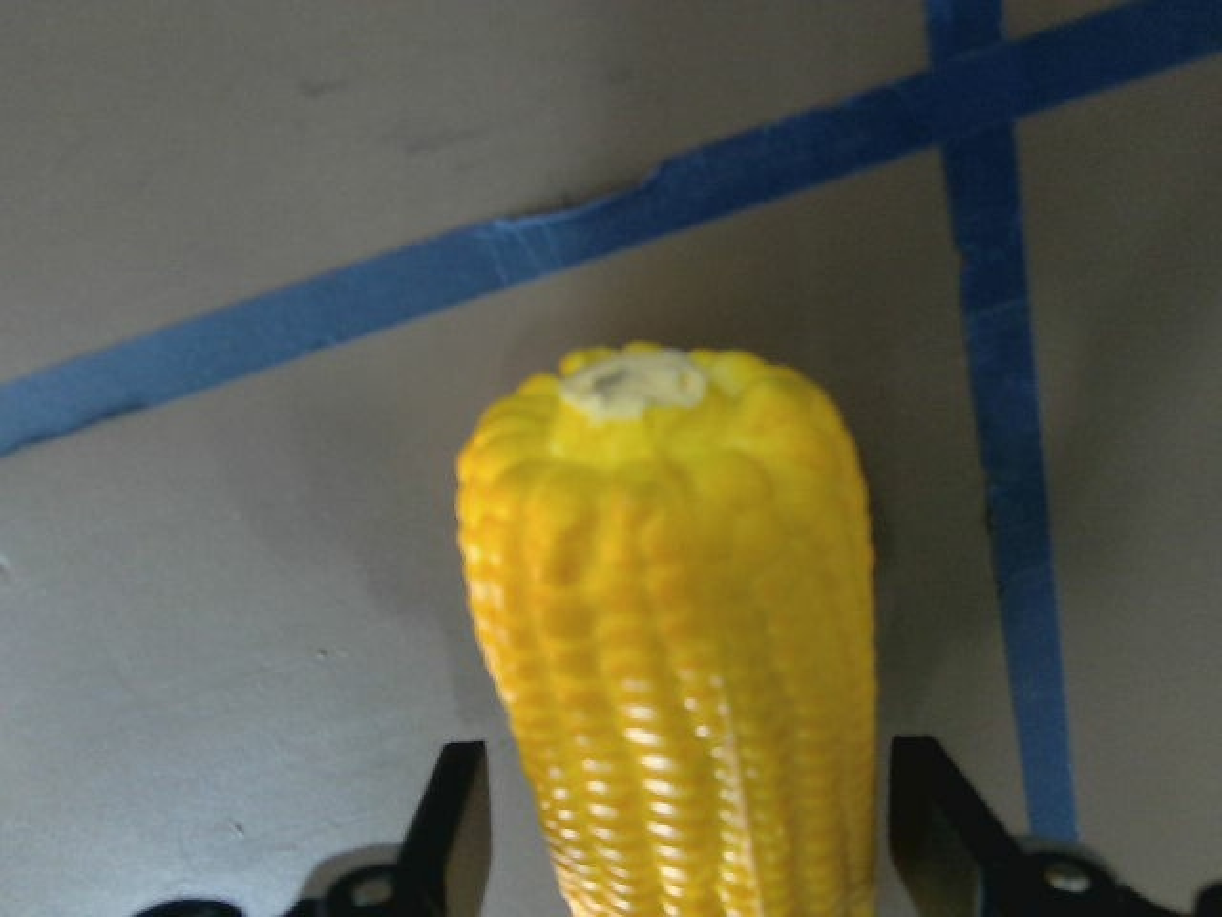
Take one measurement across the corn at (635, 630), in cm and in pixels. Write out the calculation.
Physical span ≈ 4.9 cm
Edge pixels: (476, 630), (871, 630)
Span in pixels = 871 − 476 = 395 px
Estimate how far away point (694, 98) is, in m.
0.11
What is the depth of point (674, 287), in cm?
12.5
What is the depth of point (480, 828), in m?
0.14
